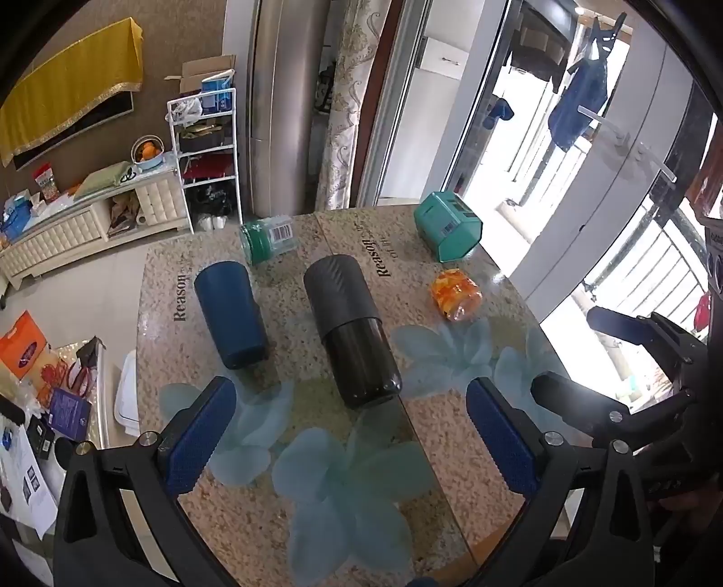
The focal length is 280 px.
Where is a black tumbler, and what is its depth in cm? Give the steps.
Position in the image: (345, 310)
Endpoints: (322, 340), (380, 320)
Size in the image = √((380 − 322)² + (340 − 320)²) = 61 px
True size ≈ 6.9 cm
Depth = focal length × true size / size in the image = 280 × 6.9 / 61 = 31.7 cm
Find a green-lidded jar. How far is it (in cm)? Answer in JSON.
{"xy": [267, 237], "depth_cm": 37.7}
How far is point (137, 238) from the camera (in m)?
1.354
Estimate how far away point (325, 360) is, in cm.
34.1
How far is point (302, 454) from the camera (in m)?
0.266
